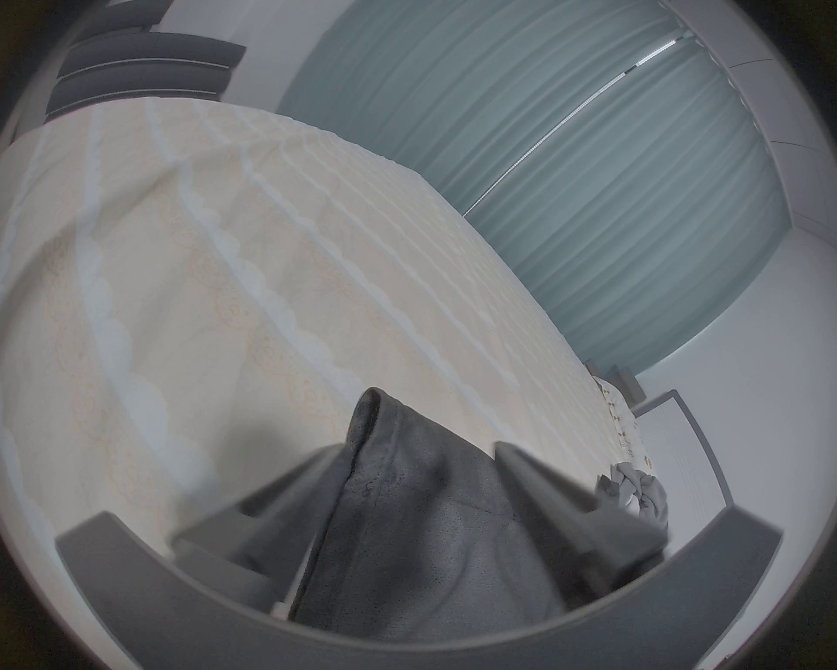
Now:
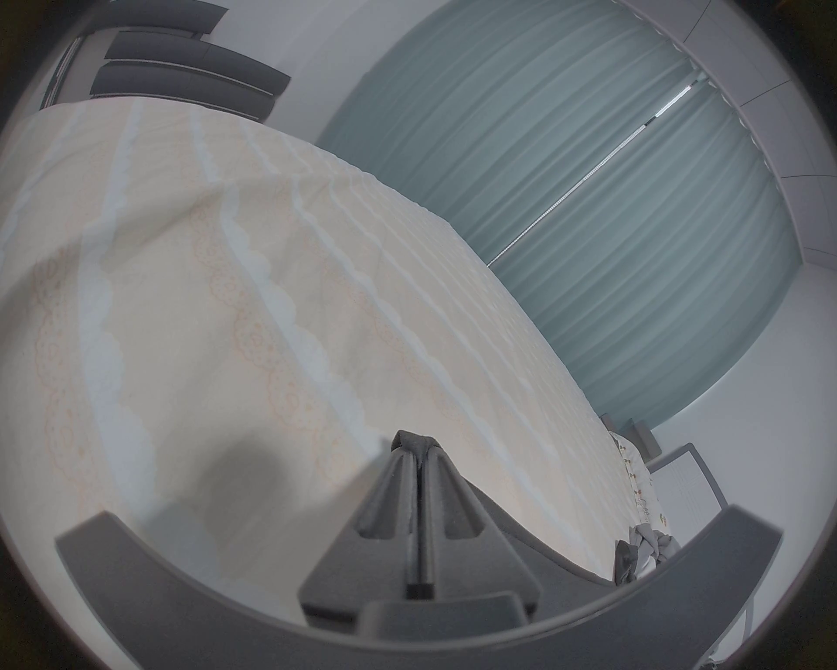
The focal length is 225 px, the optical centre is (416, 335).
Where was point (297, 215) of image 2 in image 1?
[247, 177]
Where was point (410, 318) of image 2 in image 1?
[353, 253]
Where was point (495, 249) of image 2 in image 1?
[473, 197]
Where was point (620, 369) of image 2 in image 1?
[604, 315]
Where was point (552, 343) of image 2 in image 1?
[534, 290]
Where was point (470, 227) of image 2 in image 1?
[445, 176]
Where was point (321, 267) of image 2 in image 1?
[266, 215]
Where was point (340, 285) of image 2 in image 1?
[283, 228]
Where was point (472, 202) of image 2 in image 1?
[446, 151]
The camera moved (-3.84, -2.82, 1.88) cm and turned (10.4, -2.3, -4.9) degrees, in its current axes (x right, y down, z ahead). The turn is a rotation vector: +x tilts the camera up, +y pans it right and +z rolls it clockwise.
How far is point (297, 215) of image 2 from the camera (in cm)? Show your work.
In image 1: (247, 177)
Lens distortion: too large to triangulate
Depth ≈ 16.1 cm
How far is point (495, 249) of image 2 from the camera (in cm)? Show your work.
In image 1: (473, 197)
Lens distortion: too large to triangulate
Depth ≈ 120.1 cm
